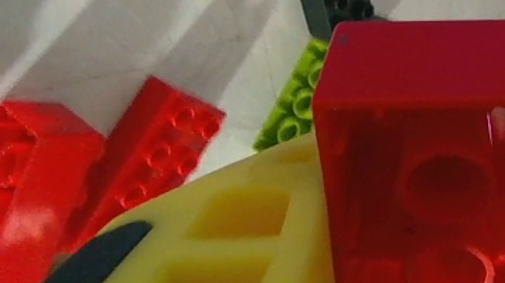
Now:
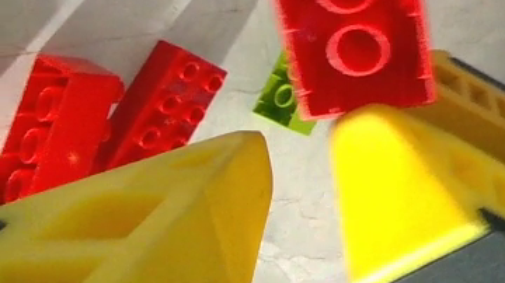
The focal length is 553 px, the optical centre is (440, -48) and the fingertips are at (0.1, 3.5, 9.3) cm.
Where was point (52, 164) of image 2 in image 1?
[14, 240]
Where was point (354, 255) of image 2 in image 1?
out of view
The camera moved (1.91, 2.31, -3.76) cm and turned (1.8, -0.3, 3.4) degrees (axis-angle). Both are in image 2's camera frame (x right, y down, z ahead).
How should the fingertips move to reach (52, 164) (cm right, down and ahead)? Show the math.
Match in image 1: (14, 240)
Lens distortion: small
With the camera's turn undone = (14, 240) rotated by (-1.8, 0.3, -3.4) degrees = (30, 286)
Parallax in y = 286 − 164 = 122 px
Pixels from centre = 286 − (-48) = 334 px
Depth = (focal length × move down − pixels from centre × move ahead) / parallax = (553 × 2.31 − 334 × (-3.76)) / 122 = (1277.43 − (-1255.84)) / 122 = 2533.27 / 122 = 20.8 cm
Right of the camera ≈ -14.8 cm
Down from the camera ≈ 8.1 cm
Offset = (right, down, depth) − fingertips = (-14.8, 8.1, 20.8) − (0.1, 3.5, 9.3) = (-14.9, 4.6, 11.5) cm
Is that point where the fingertips would close? no
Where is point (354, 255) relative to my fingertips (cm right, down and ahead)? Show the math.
Match in image 1: out of view, so can't triangulate
Depth by eye ≈ 12.0 cm
Right of the camera = (x − centre x) × depth / focal length = (354 − 440) × 12.0 / 553 = -1.9 cm
Down from the camera = (y − centre y) × depth / focal length = (255 − (-48)) × 12.0 / 553 = 6.6 cm
Offset = (right, down, depth) − fingertips = (-1.9, 6.6, 12.0) − (0.1, 3.5, 9.3) = (-2.0, 3.1, 2.7) cm
Is that point where the fingertips would close? no
